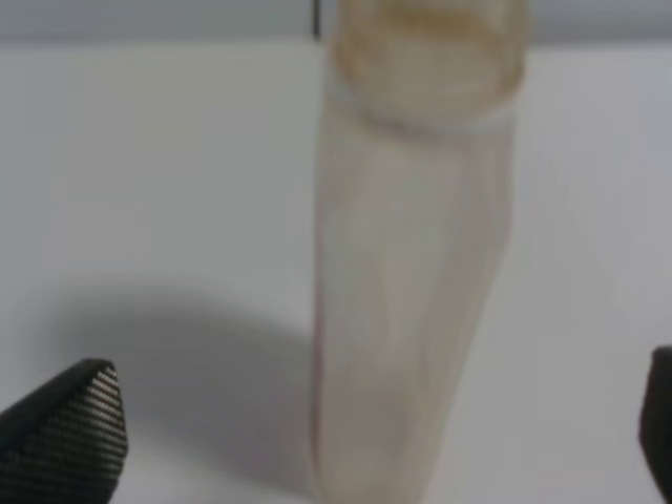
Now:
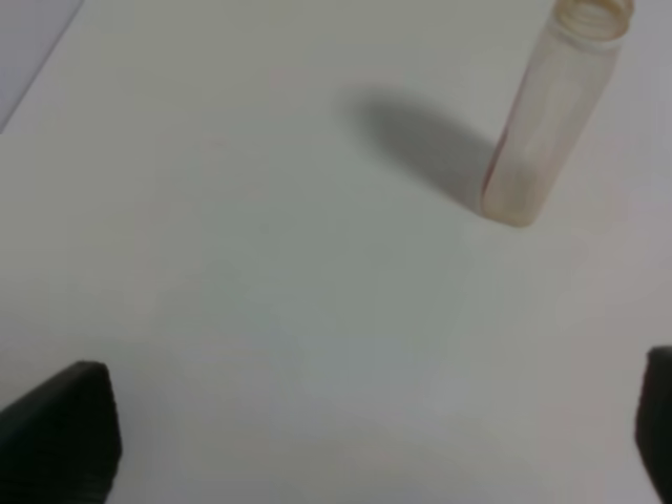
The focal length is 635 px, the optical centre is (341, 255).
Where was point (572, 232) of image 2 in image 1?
[531, 405]
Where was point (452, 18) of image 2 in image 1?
[206, 78]
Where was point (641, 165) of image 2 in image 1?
[572, 248]
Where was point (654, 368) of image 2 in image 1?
on the gripper
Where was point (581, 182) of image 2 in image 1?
[500, 300]
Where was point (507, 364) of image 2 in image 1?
out of view
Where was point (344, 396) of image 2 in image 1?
out of view
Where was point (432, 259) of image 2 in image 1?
out of view
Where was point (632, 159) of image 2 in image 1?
[555, 240]
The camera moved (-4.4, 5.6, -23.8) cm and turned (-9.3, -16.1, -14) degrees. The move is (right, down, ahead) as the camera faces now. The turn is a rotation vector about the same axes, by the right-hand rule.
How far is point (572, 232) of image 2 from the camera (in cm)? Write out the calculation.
Same point in image 1: (531, 405)
Lens distortion: small
With the camera's turn undone = (531, 405) rotated by (9.3, 16.1, 14) degrees = (701, 380)
Shift in y = 380 - 232 = 148 px
Pixels from centre = 380 - 255 = 125 px
Depth = (focal length × move down - pixels from centre × move ahead) / shift = (635 × 5.6 - 125 × (-23.8)) / 148 = (3556 - (-2975)) / 148 = 6531 / 148 = 44.1 cm
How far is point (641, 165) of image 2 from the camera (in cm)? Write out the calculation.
Same point in image 1: (572, 248)
Lens distortion: small
With the camera's turn undone = (572, 248) rotated by (9.3, 16.1, 14) degrees = (813, 225)
Shift in x = 813 - 641 = 172 px
Pixels from centre = 813 - 341 = 472 px
Depth = (focal length × move right - pixels from centre × move ahead) / shift = (635 × (-4.4) - 472 × (-23.8)) / 172 = (-2794 - (-11233.6)) / 172 = 8439.6 / 172 = 49.1 cm
